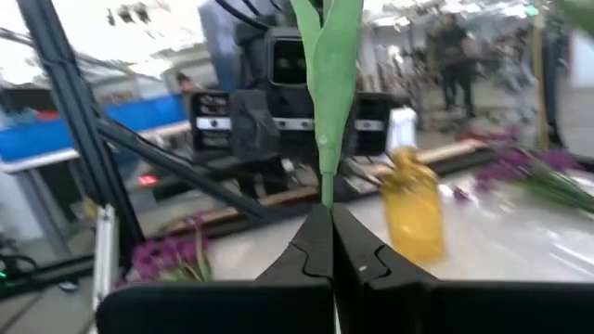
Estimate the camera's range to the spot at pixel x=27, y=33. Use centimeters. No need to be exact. 39
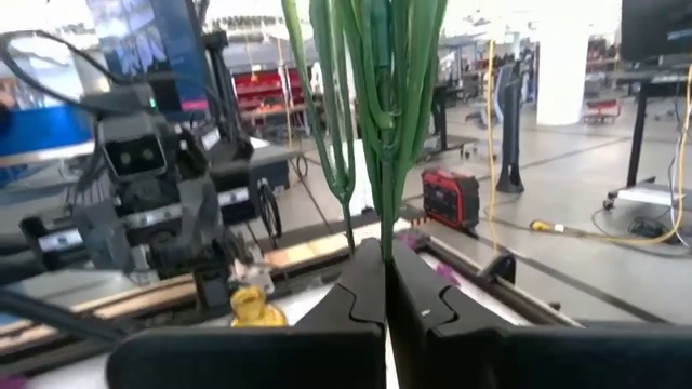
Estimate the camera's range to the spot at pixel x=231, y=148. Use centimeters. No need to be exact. 65
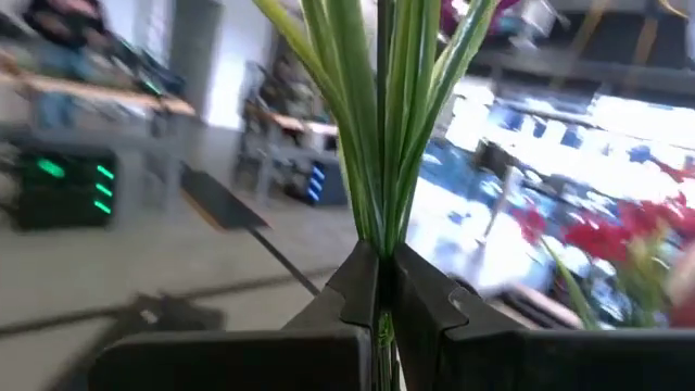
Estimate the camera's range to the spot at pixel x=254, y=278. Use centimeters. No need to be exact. 206
